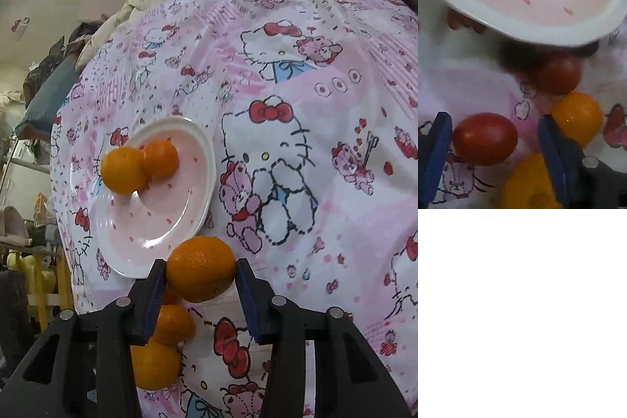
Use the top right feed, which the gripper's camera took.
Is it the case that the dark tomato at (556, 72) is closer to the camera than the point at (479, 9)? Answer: no
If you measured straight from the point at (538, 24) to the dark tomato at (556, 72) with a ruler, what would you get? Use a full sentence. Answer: A string stretched from the point at (538, 24) to the dark tomato at (556, 72) would measure 3.3 cm.
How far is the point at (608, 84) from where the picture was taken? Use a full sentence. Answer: The point at (608, 84) sits 18.2 cm from the camera.
